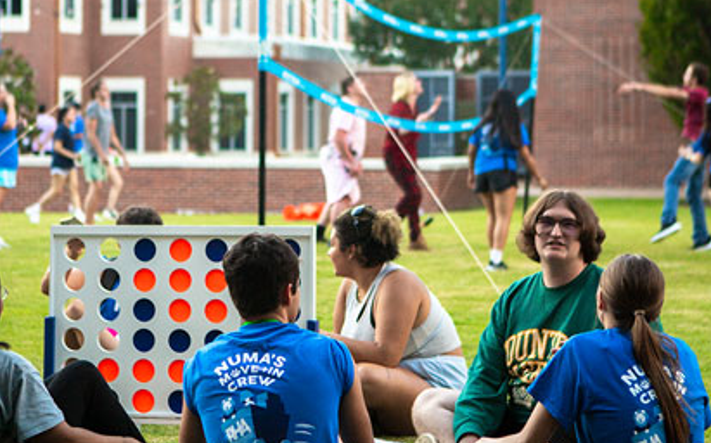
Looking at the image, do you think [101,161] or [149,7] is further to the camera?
[149,7]

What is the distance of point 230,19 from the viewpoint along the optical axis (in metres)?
50.3

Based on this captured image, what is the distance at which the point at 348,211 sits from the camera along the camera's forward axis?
6.53m

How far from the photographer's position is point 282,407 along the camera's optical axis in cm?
433

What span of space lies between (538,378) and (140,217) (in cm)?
338

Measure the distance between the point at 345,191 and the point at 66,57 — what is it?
2914cm

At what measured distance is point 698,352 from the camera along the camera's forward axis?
9.87 meters

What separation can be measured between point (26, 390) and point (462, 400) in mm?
1612

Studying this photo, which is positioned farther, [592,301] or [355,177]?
[355,177]

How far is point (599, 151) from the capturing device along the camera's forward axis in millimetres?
37355

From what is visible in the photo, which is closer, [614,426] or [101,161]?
[614,426]

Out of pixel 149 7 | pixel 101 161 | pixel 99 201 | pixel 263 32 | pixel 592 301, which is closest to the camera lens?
pixel 592 301

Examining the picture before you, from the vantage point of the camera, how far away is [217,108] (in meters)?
45.2

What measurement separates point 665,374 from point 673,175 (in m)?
13.2

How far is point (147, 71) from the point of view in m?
45.8

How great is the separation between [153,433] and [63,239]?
116cm

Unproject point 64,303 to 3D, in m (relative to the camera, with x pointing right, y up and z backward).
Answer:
(-1.35, -0.38, -6.82)

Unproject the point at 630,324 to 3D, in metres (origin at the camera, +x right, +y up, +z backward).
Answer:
(0.84, -0.32, -4.56)

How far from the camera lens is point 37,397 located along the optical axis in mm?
5230

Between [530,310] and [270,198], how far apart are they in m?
21.5

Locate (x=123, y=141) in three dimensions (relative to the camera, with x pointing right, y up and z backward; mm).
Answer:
(-7307, 2540, -46485)

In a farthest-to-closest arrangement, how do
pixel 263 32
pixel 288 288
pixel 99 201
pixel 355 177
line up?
pixel 99 201 > pixel 355 177 > pixel 263 32 > pixel 288 288

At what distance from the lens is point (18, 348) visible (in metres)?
9.53
